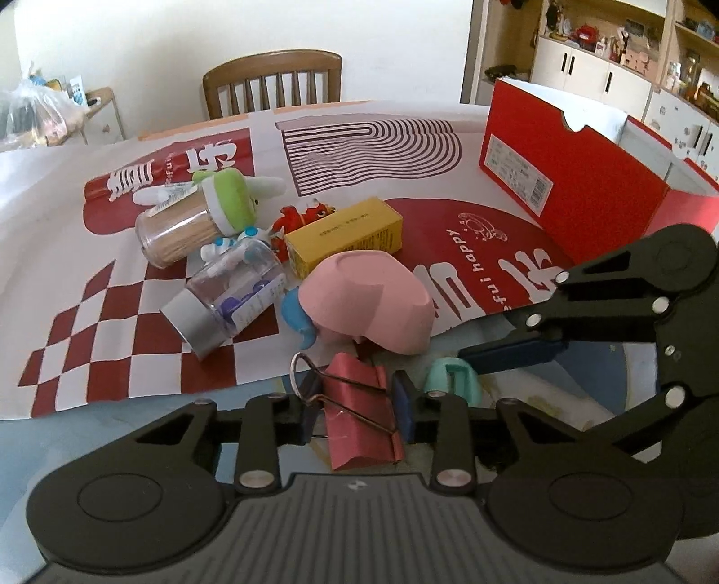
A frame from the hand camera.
| range to the spot at (341, 463) | 129mm |
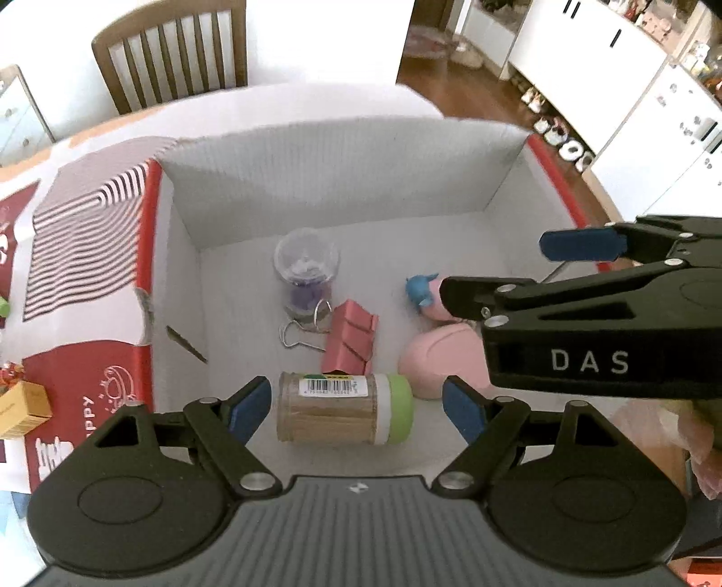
| range to the spot at (401, 411) | 192mm |
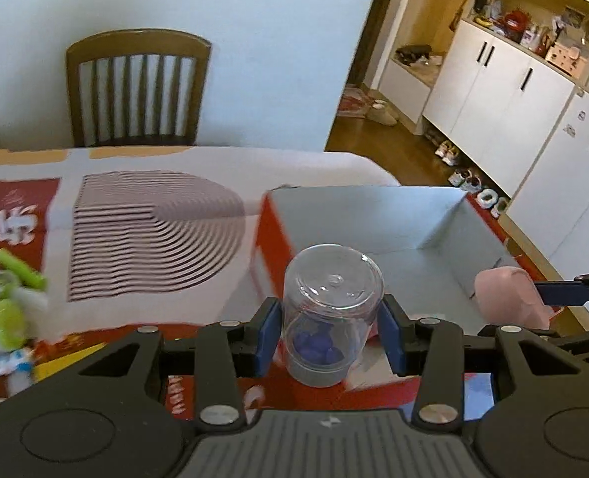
| range to the spot at (370, 359) | 374mm |
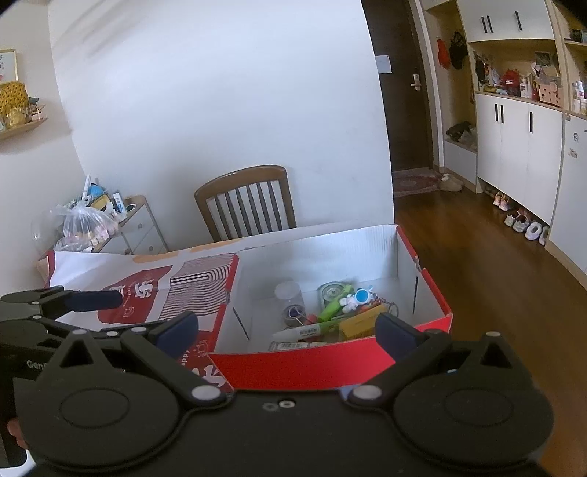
| range to the spot at (431, 156) | 2714mm |
